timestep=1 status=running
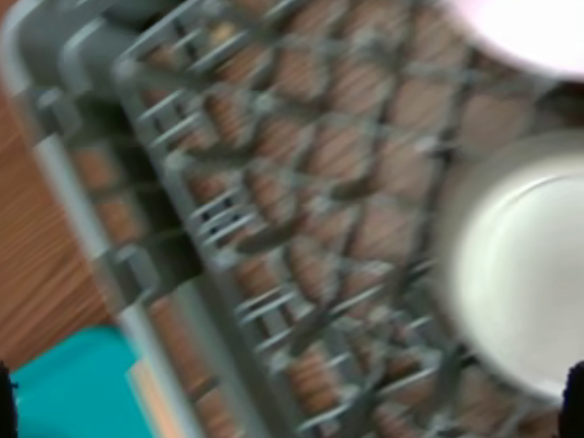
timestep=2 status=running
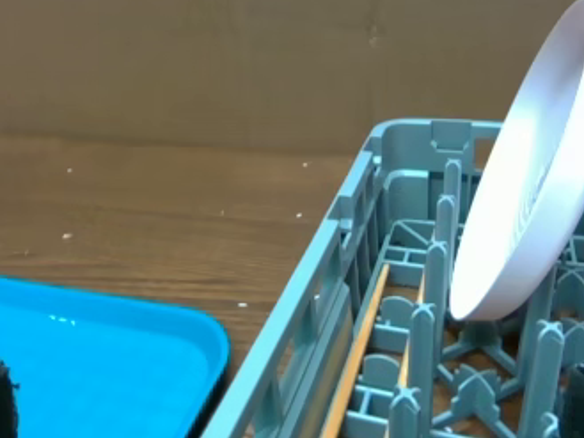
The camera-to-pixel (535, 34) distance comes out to 52.3cm.
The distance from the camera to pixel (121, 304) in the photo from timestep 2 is 40.6cm.
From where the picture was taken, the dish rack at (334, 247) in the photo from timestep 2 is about 30.4cm away.
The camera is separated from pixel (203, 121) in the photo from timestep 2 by 68.0cm.
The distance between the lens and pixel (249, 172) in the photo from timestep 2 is 61.8cm.
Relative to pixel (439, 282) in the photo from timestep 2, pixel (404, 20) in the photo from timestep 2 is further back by 25.0cm.
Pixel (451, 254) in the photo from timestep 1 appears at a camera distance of 24.1cm.
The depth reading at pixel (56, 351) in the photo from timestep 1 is 40.7cm.
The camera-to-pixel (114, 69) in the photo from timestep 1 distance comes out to 35.6cm.
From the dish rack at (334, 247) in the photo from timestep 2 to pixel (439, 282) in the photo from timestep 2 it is 5.7cm.
